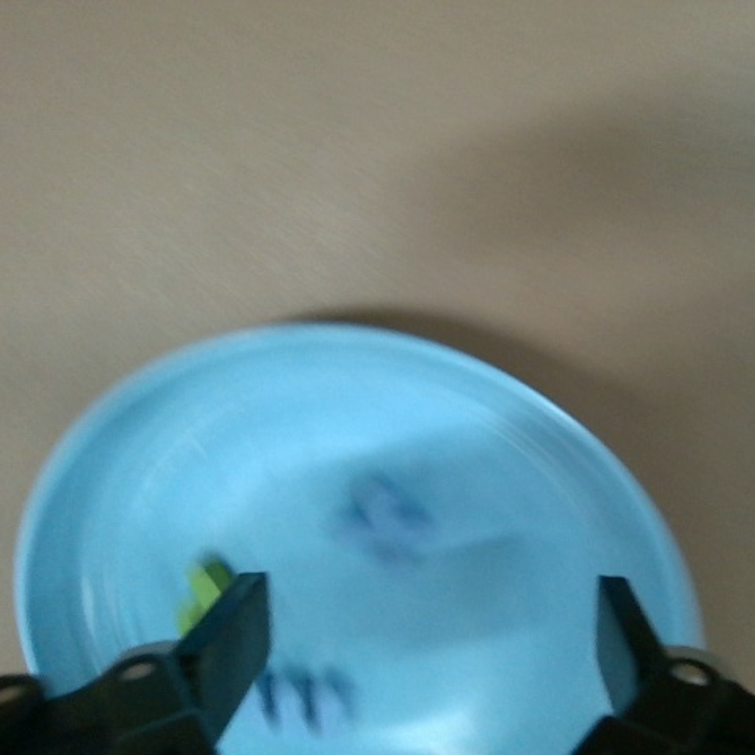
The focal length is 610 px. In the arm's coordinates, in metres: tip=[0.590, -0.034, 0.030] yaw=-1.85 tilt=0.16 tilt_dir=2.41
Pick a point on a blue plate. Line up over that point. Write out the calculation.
Blue plate: pixel (431, 518)
Going straight down, the gripper lands at: (445, 556)
Offset right in the picture ~ -0.004 m
Offset up in the picture ~ 0.013 m
Picture right, in the arm's axes = (cos(yaw), sin(yaw)) = (cos(-1.85), sin(-1.85)) = (-0.276, -0.961)
Picture up, in the arm's axes = (-sin(yaw), cos(yaw)) = (0.961, -0.276)
Move = offset right * picture right + offset up * picture up = -0.004 * (-0.276, -0.961) + 0.013 * (0.961, -0.276) = (0.014, 0.000) m
New position = tip + move = (0.590, -0.034) + (0.014, 0.000) = (0.604, -0.034) m
Length of the move = sqrt(0.014**2 + 0.000**2) = 0.014 m
Lined up before moving (within 0.02 m)? 0.014 < 0.02, so yes
